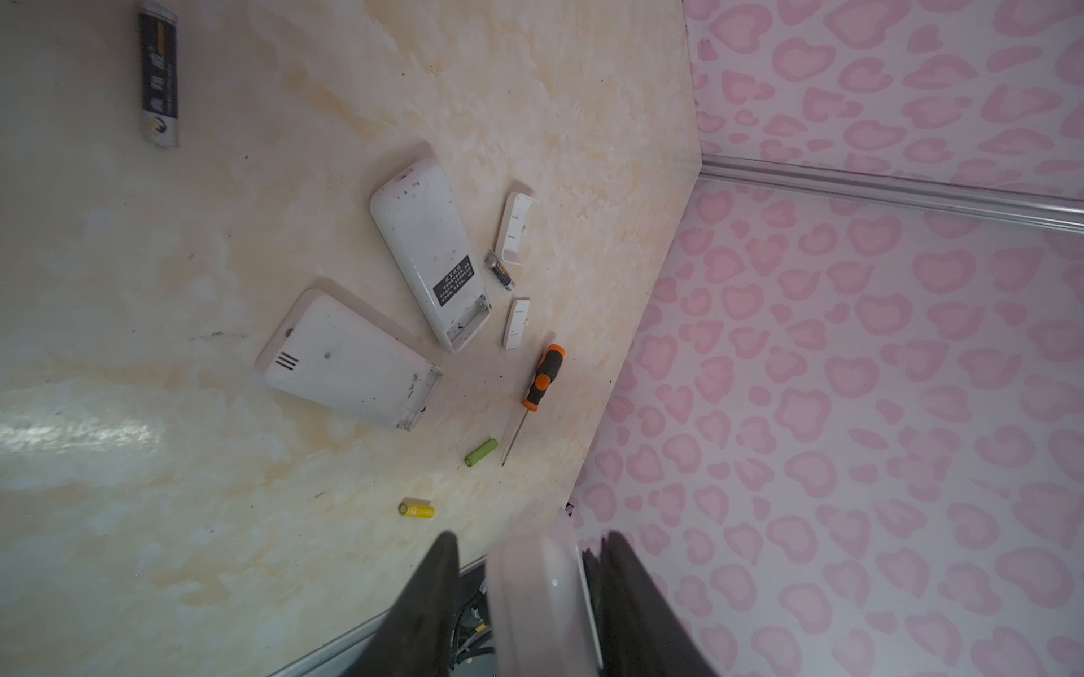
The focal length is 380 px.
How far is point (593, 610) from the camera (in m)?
0.098
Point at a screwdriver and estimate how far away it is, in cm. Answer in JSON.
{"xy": [542, 378], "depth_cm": 44.8}
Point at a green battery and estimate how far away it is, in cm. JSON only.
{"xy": [480, 453], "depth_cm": 40.9}
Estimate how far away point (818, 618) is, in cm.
61.9
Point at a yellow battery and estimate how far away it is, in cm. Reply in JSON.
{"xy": [416, 508], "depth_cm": 34.5}
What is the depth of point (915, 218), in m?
0.632
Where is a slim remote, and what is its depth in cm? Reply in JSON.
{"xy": [428, 246], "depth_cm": 24.4}
